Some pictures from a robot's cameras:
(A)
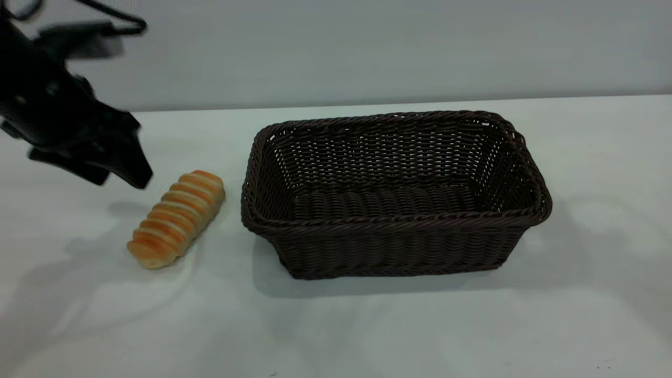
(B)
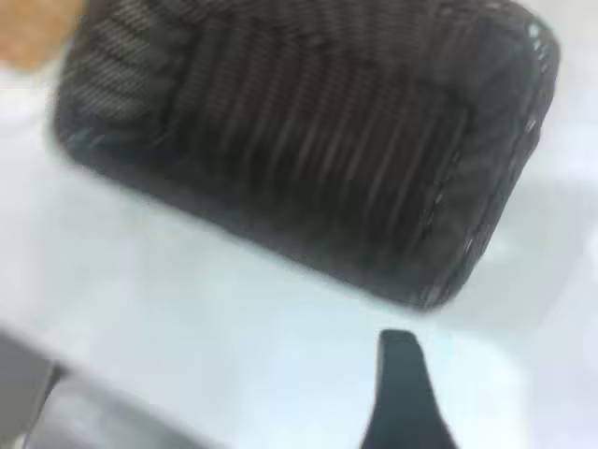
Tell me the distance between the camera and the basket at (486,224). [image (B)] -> 12.7 inches
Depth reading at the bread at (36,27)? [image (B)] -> 19.5 inches
